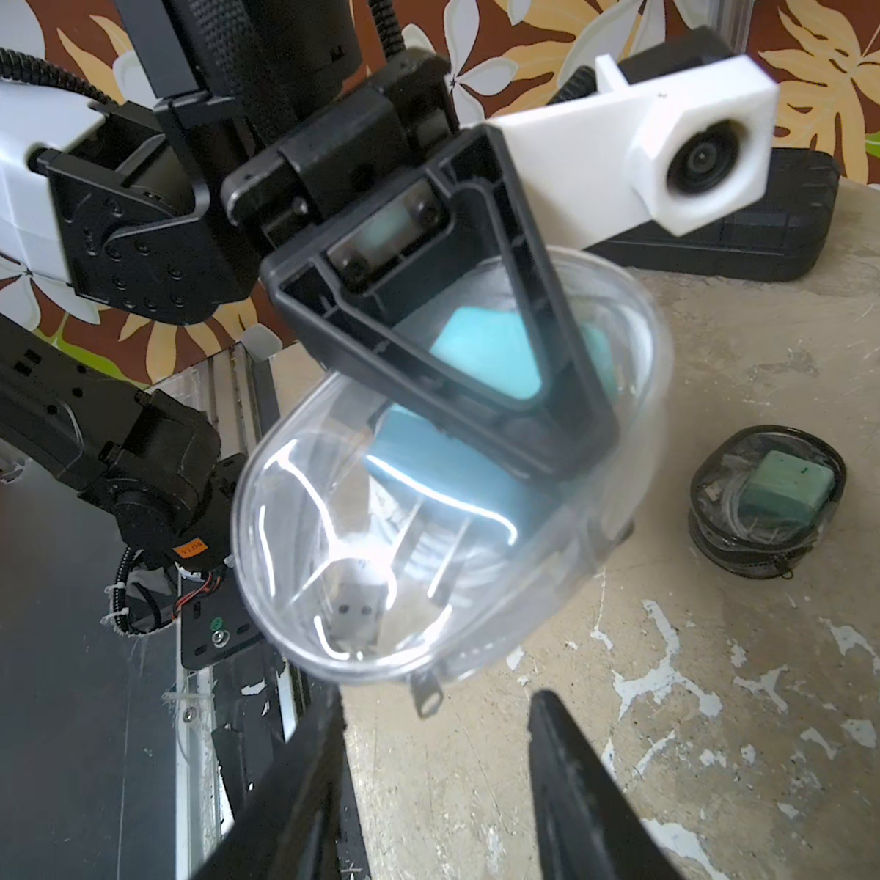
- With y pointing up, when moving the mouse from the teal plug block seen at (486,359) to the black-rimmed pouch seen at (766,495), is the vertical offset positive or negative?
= negative
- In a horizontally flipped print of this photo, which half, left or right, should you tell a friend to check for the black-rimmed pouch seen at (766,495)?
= left
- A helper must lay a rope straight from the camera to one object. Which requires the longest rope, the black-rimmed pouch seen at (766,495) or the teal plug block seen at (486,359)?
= the black-rimmed pouch
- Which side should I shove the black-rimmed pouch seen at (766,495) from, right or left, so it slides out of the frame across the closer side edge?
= left
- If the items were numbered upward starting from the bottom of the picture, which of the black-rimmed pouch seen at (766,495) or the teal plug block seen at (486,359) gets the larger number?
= the teal plug block
